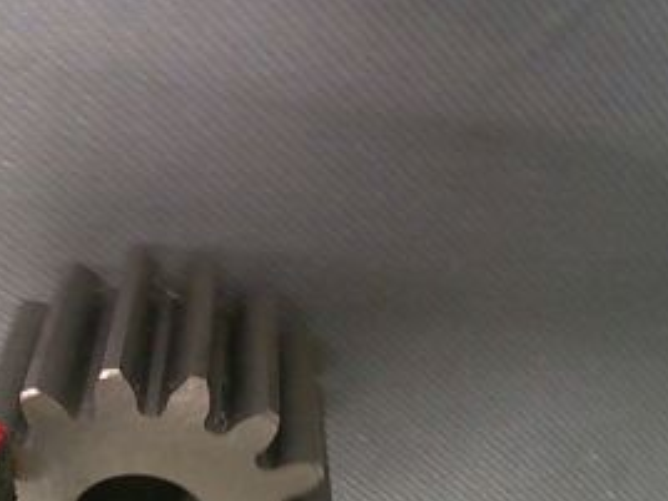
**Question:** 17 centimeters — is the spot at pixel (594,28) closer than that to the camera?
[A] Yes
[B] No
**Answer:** [A]

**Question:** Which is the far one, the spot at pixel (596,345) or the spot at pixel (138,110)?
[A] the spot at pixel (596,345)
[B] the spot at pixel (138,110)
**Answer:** [A]

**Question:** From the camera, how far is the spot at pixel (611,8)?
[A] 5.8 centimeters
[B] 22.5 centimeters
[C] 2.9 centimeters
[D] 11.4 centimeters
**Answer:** [D]

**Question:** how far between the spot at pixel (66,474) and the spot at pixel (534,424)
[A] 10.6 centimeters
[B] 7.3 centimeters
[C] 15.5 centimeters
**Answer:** [B]

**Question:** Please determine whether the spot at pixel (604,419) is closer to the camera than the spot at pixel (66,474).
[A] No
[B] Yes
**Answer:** [A]

